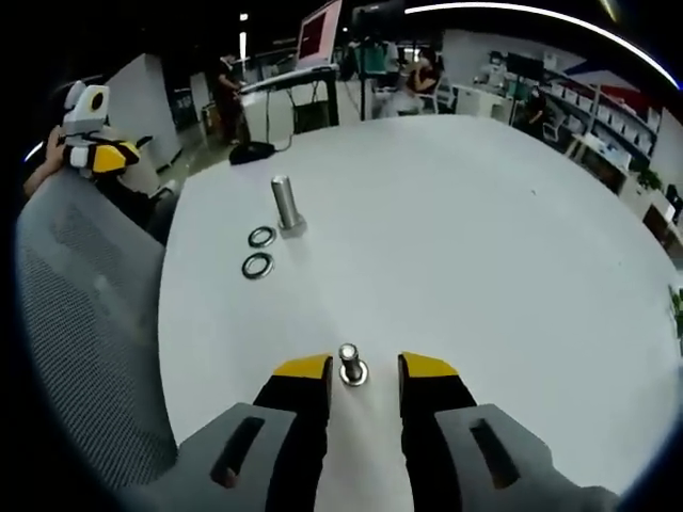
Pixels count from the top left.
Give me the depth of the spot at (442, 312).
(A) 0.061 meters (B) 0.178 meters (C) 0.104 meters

B

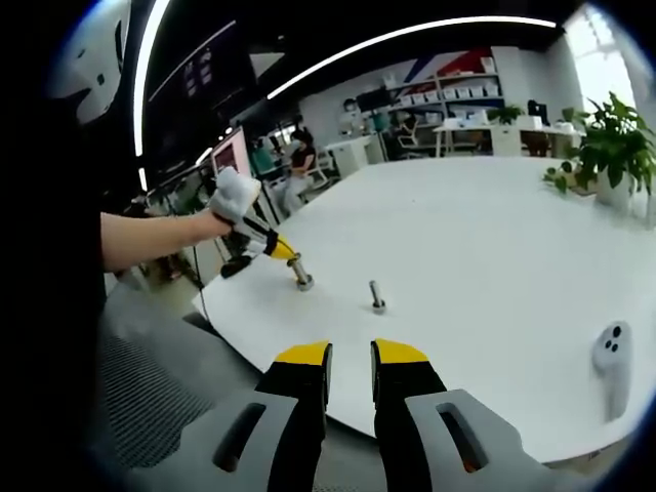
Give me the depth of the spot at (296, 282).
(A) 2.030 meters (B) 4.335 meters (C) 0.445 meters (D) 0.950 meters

C

